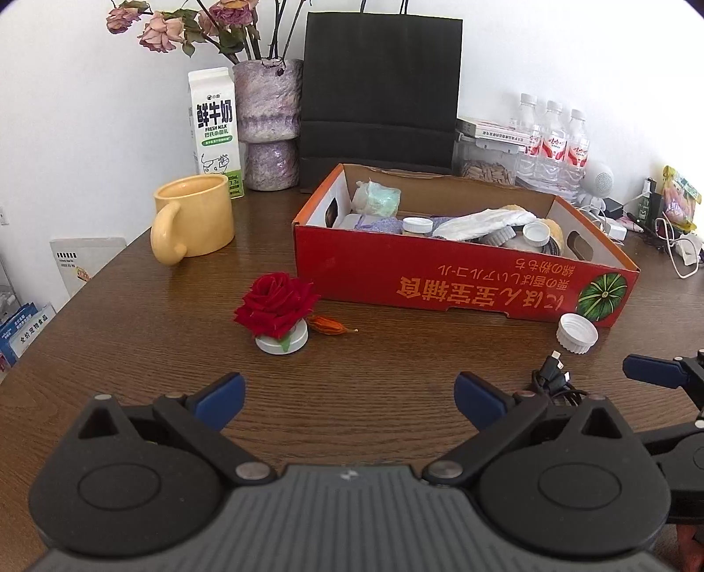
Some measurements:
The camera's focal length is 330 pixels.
What's the range from the camera to the spot at pixel [215, 453] in m?
Answer: 0.063 meters
What's the range from the camera to the spot at pixel [481, 174] in m?
Answer: 0.499 meters
What's the range from the camera to the spot at pixel [390, 188] in m?
Answer: 0.414 meters
What's the range from the camera to the spot at pixel [139, 180] in m?
Answer: 0.669 meters
What's the range from the camera to the spot at pixel [280, 548] in m?
Answer: 0.038 meters
